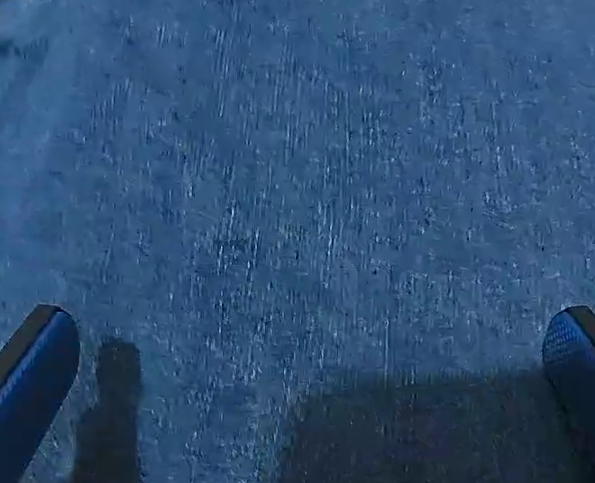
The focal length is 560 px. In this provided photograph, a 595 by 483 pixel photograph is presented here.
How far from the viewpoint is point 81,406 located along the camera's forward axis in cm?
12.3

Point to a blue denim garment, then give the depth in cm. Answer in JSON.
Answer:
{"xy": [325, 141], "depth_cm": 13.9}

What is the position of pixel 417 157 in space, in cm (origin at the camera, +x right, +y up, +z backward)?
(2.9, 2.0, -13.3)

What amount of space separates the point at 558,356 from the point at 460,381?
21 mm

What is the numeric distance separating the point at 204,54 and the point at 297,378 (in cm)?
9.4

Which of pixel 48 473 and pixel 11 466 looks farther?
pixel 48 473

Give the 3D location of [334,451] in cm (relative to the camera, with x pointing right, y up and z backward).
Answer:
(0.7, -4.4, -11.0)

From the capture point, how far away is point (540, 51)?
0.14m

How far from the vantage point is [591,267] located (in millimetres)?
115

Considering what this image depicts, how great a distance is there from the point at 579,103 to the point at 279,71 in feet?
0.27

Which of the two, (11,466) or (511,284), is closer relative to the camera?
(11,466)

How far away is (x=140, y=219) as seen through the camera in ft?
0.45

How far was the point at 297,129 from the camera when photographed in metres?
0.14

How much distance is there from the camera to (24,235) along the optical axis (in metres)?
0.14

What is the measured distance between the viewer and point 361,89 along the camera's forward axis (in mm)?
143

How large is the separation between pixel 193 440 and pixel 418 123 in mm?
93

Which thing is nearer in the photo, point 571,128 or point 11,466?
point 11,466

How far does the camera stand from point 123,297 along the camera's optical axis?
0.432 feet
